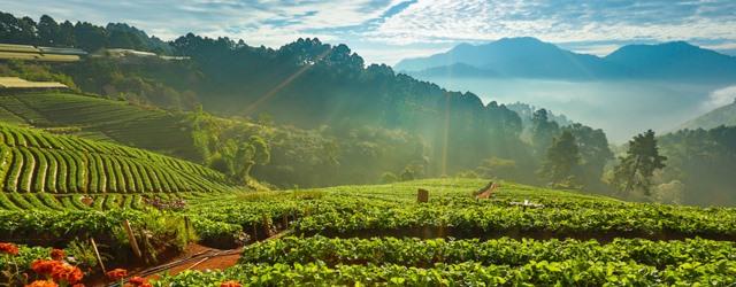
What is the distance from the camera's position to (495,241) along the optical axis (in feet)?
44.3

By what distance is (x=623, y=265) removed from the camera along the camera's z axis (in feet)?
34.5

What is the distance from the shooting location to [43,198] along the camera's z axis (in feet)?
155

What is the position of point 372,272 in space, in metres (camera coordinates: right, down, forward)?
(0.10, 3.06, 10.14)

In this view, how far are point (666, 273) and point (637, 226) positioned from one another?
371 inches

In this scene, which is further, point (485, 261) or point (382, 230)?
point (382, 230)

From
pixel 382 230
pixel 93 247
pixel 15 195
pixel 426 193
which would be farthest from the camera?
pixel 15 195

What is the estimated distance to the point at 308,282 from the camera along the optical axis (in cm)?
930

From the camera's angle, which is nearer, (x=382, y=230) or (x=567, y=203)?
(x=382, y=230)

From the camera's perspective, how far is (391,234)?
17.3m

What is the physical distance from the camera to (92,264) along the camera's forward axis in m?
12.3

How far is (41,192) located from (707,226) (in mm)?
60020

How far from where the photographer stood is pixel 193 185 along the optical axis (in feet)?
243

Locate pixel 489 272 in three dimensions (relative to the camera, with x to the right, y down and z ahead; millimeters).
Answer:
(2788, 2973, 9844)

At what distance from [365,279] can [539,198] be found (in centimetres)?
3609

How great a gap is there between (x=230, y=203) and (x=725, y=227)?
29.0 metres

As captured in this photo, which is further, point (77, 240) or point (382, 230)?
point (382, 230)

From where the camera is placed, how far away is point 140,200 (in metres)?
54.6

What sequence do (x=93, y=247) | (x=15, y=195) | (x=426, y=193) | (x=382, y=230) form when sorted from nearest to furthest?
(x=93, y=247) → (x=382, y=230) → (x=426, y=193) → (x=15, y=195)

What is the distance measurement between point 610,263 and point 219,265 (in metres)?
11.2

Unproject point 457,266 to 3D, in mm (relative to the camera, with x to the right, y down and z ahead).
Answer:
(2132, 2958, 10250)

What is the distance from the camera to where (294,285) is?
918 centimetres

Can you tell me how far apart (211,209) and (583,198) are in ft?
128
